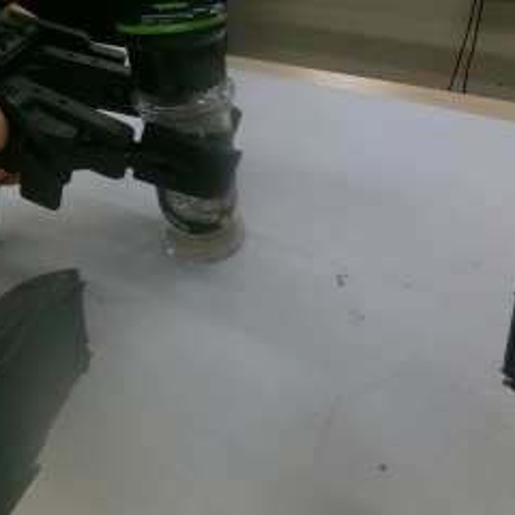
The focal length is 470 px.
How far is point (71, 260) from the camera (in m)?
0.23
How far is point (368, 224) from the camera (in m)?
0.24
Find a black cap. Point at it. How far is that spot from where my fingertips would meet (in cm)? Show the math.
Where the fingertips would meet: at (289, 284), depth ≈ 11.2 cm
Black cap: at (168, 31), depth ≈ 16.2 cm
Forward = object depth − fingertip depth = 16.2 − 11.2 = 5.0 cm
Right of the fingertips ≈ -3.8 cm
Down from the fingertips ≈ -8.5 cm
Straight-line distance = √(forward² + right² + down²) = √(5.0² + (-3.8)² + (-8.5)²) = 10.6 cm
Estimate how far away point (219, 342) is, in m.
0.18
